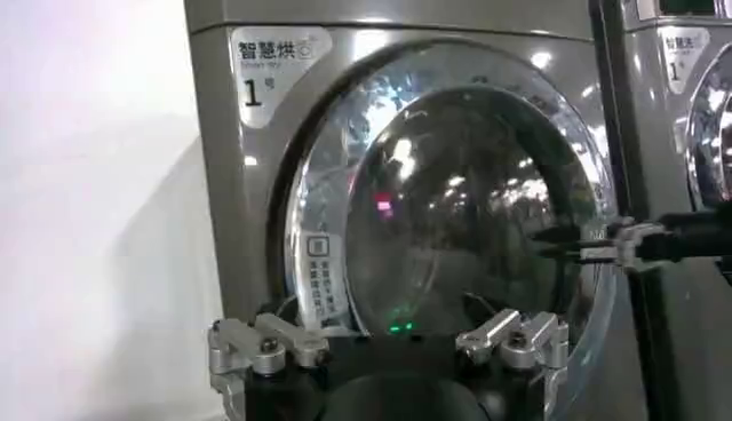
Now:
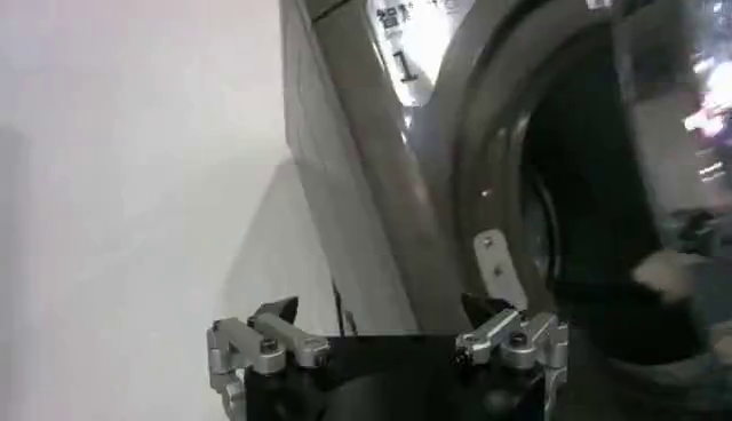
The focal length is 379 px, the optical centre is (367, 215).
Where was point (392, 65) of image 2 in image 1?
[242, 90]
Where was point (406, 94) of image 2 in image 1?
[248, 116]
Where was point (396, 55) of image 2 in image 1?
[247, 82]
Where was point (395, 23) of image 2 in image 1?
[252, 56]
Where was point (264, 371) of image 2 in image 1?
on the gripper
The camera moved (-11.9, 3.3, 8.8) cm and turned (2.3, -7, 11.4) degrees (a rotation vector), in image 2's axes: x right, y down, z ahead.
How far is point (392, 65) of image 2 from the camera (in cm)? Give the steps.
In image 1: (242, 90)
Lens distortion: small
With the camera's turn undone = (242, 90) rotated by (-2.3, 7, -11.4) degrees = (273, 132)
Parallax in x = 273 - 392 = -119 px
Pixels from centre = 273 - 367 = -94 px
Depth = (focal length * move right - pixels from centre * move ahead) / parallax = (379 * (-11.9) - (-94) * 8.8) / (-119) = (-4510.1 - (-827.2)) / (-119) = -3682.9 / (-119) = 30.9 cm
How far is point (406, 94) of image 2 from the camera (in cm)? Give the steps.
In image 1: (248, 116)
Lens distortion: small
With the camera's turn undone = (248, 116) rotated by (-2.3, 7, -11.4) degrees = (283, 155)
Parallax in x = 283 - 406 = -123 px
Pixels from centre = 283 - 367 = -84 px
Depth = (focal length * move right - pixels from centre * move ahead) / parallax = (379 * (-11.9) - (-84) * 8.8) / (-123) = (-4510.1 - (-739.2)) / (-123) = -3770.9 / (-123) = 30.7 cm
